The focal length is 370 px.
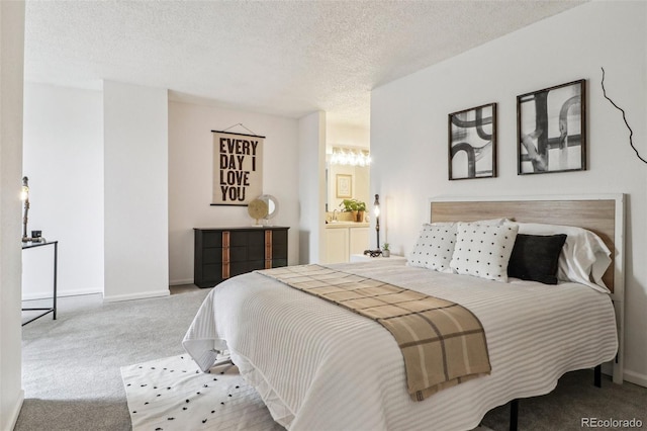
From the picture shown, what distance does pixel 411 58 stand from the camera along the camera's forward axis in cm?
357

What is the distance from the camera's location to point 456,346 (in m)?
1.56

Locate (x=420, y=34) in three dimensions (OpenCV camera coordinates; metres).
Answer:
(0.80, -1.50, 3.09)

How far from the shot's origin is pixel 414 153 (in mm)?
3945

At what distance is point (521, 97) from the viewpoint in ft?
9.72

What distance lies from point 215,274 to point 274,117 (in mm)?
2625

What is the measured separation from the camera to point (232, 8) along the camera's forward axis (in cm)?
271

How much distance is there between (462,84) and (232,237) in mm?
3386

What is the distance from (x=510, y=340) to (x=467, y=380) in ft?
1.14

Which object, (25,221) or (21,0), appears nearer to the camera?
(21,0)

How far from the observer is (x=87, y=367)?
8.30 feet

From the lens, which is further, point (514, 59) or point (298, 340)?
point (514, 59)

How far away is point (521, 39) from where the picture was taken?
299cm

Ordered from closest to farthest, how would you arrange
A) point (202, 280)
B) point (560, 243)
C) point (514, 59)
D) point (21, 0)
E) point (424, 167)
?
point (21, 0)
point (560, 243)
point (514, 59)
point (424, 167)
point (202, 280)

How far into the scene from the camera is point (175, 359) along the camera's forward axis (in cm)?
267

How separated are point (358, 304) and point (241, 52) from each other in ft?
8.97

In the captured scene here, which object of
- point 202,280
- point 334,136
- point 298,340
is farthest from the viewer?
point 334,136

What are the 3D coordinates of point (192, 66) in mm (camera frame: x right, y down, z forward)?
(-1346, -1533, 3828)

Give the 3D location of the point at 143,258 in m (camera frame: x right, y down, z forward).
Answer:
(-2.18, 0.52, 4.50)

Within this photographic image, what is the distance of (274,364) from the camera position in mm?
1670

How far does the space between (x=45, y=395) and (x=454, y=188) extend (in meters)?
3.42

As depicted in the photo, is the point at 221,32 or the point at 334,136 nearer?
the point at 221,32

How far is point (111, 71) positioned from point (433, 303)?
405 cm
